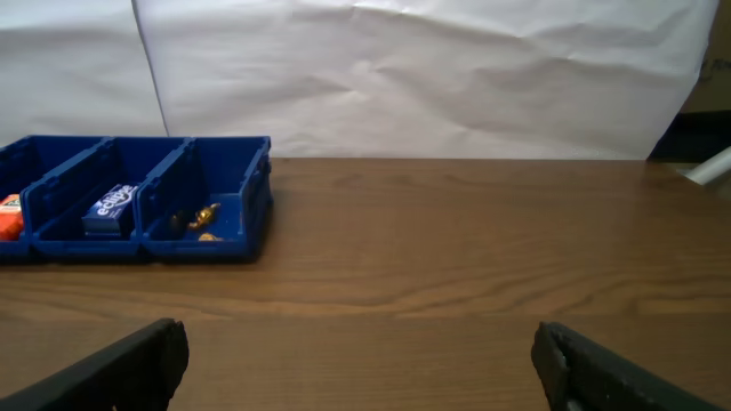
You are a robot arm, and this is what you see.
does the blue mint box at x=107, y=220 fall within 21 cm of gripper tips
Write 1 for yes and 0 for no.
Answer: 0
What is the fingertip distance to the gold candy at x=207, y=215?
Answer: 38.7 cm.
Can you confirm the blue three-compartment tray at x=194, y=171 lies to the right of the end effector? Write 1 for yes and 0 for no.
Answer: 0
